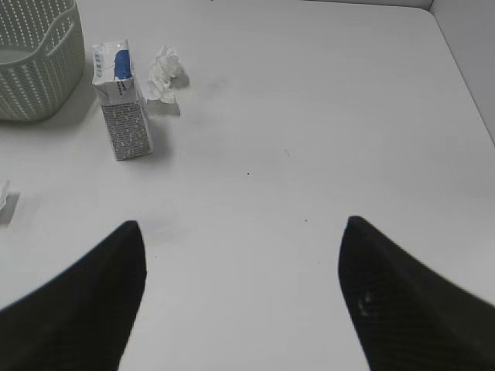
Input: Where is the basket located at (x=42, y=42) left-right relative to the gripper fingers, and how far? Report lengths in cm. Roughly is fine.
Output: About 19 centimeters left, I think.
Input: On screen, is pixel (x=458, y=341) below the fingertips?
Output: Yes.
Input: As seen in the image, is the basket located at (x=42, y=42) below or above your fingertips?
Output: The basket located at (x=42, y=42) appears above the fingertips in the image.
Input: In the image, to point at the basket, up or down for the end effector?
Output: Move the hand up.
